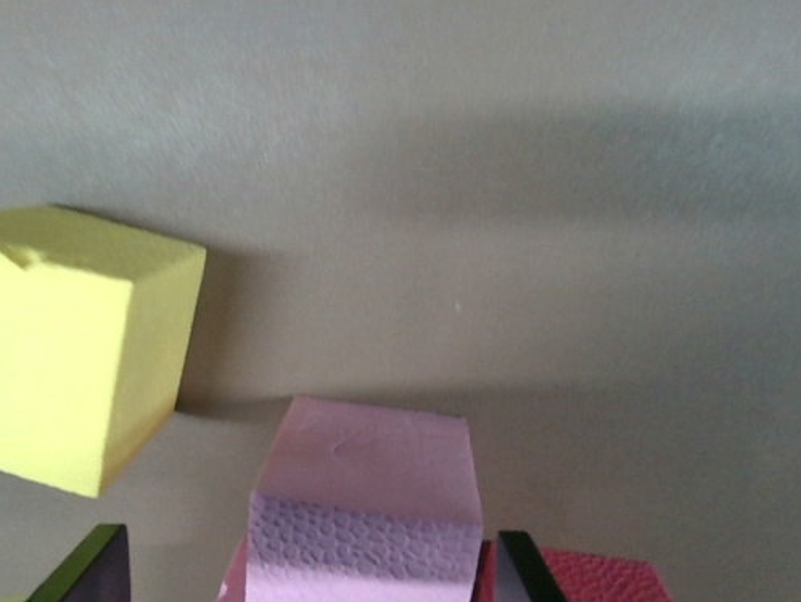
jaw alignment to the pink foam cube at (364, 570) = 1.3cm right, then 0.1cm down
